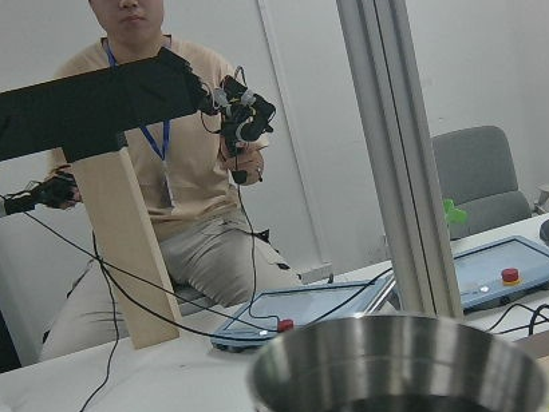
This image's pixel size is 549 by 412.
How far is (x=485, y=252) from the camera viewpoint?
3.949 feet

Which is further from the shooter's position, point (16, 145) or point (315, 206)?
point (315, 206)

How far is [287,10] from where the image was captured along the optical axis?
2.474m

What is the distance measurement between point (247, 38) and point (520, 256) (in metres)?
1.630

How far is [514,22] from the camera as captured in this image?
2.596m

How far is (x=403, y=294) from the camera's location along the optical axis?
0.647 metres

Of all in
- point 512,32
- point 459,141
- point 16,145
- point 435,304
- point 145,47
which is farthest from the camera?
point 512,32

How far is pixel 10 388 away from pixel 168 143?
0.700 m

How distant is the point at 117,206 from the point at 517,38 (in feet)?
6.749

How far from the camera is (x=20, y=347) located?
2.518 meters

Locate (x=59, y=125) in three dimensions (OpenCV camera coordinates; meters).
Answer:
(-0.390, -0.147, 1.185)

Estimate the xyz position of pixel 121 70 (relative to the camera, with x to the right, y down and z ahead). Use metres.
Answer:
(-0.277, -0.247, 1.174)

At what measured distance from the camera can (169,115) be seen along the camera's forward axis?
1.204m

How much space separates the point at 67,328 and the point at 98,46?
2.593 ft

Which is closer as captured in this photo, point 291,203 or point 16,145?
point 16,145

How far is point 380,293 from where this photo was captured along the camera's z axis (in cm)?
107.9

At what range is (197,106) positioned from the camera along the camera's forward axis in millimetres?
1216

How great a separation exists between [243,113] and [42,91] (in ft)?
1.203

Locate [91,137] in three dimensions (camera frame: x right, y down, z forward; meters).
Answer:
(-0.336, -0.127, 1.197)

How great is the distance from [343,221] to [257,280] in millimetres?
1208

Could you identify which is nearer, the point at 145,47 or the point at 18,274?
the point at 145,47

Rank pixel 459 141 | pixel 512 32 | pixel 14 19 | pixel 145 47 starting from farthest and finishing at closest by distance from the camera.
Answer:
1. pixel 512 32
2. pixel 14 19
3. pixel 459 141
4. pixel 145 47

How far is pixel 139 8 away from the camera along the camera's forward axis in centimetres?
166.1
